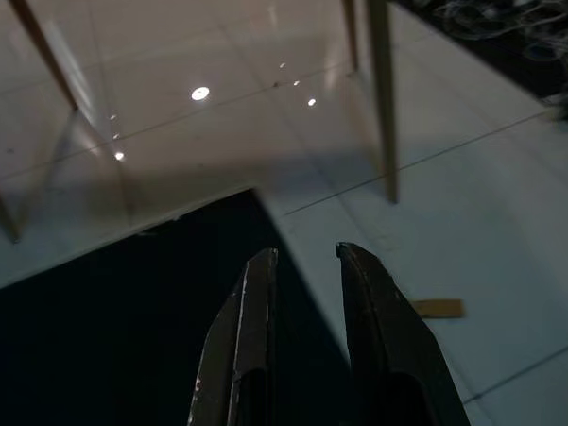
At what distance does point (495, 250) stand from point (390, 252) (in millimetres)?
246

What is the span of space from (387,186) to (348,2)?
62.4 centimetres

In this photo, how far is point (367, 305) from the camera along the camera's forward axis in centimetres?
8.2

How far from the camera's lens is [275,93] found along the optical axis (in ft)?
4.482

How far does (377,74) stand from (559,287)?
2.042 feet

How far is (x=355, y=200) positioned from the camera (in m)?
1.043

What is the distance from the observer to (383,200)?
40.79 inches

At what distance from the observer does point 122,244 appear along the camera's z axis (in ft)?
3.296

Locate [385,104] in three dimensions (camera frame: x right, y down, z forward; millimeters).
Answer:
(222, -239, 842)

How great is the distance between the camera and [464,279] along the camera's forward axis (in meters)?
0.890

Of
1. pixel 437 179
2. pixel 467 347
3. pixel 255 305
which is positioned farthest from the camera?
pixel 437 179

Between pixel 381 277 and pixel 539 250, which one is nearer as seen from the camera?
pixel 381 277

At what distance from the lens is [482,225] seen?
0.964 meters

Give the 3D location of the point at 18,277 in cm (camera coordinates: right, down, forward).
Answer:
(-67.0, 16.2, 96.4)

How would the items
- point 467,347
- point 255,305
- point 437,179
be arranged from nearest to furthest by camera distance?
point 255,305 → point 467,347 → point 437,179

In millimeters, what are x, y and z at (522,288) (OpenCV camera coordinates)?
(533, 169, 871)

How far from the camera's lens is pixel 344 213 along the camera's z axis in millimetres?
1022

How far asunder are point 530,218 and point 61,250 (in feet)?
3.944

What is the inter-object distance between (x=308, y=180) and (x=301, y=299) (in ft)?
1.185

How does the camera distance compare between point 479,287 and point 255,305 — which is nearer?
point 255,305

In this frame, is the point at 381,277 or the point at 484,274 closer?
the point at 381,277

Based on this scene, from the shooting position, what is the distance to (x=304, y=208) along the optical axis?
104.0 centimetres

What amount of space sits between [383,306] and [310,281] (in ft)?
2.767
